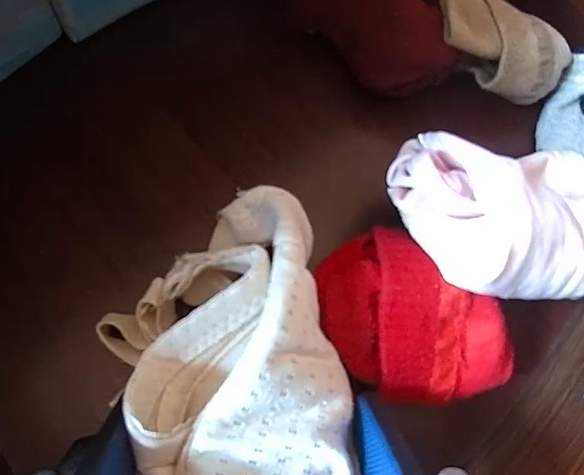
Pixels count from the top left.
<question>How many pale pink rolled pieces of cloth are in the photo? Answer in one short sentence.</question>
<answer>There is one pale pink rolled piece of cloth.</answer>
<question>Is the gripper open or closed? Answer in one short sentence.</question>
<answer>The gripper is open, with its jaws apart.</answer>
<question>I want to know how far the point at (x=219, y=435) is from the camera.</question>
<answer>approximately 3.4 in</answer>
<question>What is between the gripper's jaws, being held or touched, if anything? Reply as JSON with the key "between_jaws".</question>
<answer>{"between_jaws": "cream dotted cloth"}</answer>
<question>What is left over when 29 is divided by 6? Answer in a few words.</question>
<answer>A remainder of 5</answer>
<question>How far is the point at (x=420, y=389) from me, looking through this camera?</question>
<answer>approximately 4.7 in</answer>
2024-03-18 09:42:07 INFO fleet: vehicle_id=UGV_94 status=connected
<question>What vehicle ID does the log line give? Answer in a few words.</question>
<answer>UGV_94</answer>
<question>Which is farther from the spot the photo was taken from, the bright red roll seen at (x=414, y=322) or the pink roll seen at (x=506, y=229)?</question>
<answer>the bright red roll</answer>
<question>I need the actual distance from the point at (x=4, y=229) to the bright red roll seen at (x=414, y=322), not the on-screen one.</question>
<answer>approximately 6.6 in</answer>
